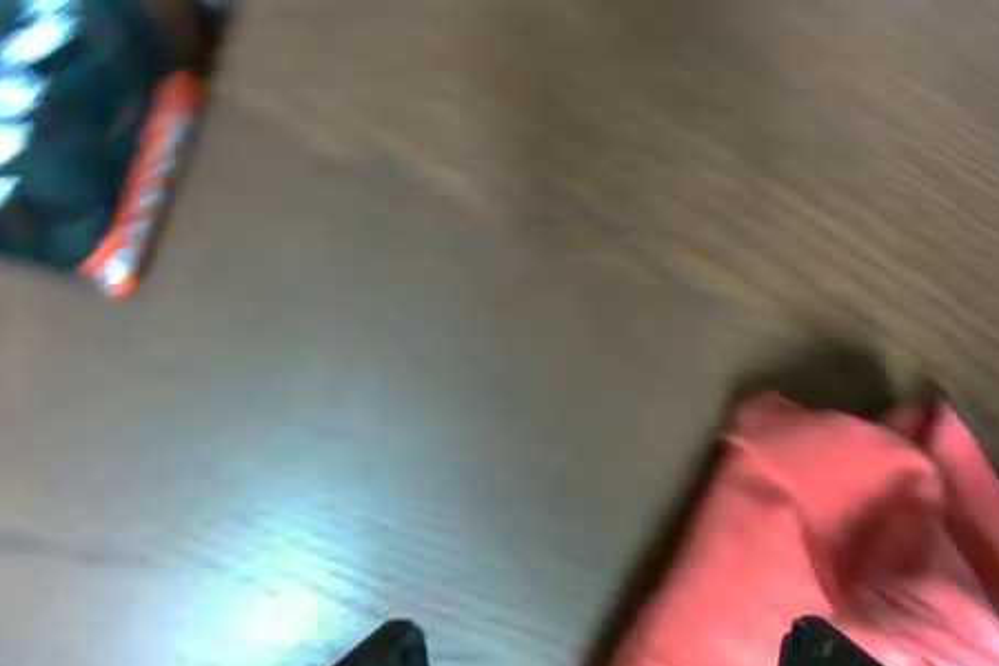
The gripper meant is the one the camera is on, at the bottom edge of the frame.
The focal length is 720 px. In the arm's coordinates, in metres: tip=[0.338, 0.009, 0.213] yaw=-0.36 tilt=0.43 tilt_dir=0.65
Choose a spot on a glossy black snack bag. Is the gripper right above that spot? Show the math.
Glossy black snack bag: pixel (25, 123)
Going straight down, the gripper lands at: (481, 430)
Gap right in the image: about -0.145 m
Gap up in the image: about 0.107 m
Image right, in the arm's axes = (cos(yaw), sin(yaw)) = (cos(-0.36), sin(-0.36)) = (0.936, -0.352)
Image up, in the arm's axes = (-sin(yaw), cos(yaw)) = (0.352, 0.936)
Move = gap right * image right + gap up * image up = -0.145 * (0.936, -0.352) + 0.107 * (0.352, 0.936) = (-0.098, 0.151) m
New position = tip + move = (0.338, 0.009) + (-0.098, 0.151) = (0.240, 0.160) m
Distance to move = sqrt((-0.098)^2 + 0.151^2) = 0.180 m
Lined up (within 0.02 m)? 0.180 >= 0.02, so no
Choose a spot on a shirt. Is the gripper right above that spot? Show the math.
Shirt: pixel (866, 580)
Going straight down, the gripper lands at: (481, 430)
Gap right in the image: about 0.135 m
Gap up in the image: about -0.047 m
Image right, in the arm's axes = (cos(yaw), sin(yaw)) = (cos(-0.36), sin(-0.36)) = (0.936, -0.352)
Image up, in the arm's axes = (-sin(yaw), cos(yaw)) = (0.352, 0.936)
Move = gap right * image right + gap up * image up = 0.135 * (0.936, -0.352) + (-0.047) * (0.352, 0.936) = (0.110, -0.092) m
New position = tip + move = (0.338, 0.009) + (0.110, -0.092) = (0.448, -0.083) m
Distance to move = sqrt(0.110^2 + (-0.092)^2) = 0.143 m
Lined up (within 0.02 m)? 0.143 >= 0.02, so no
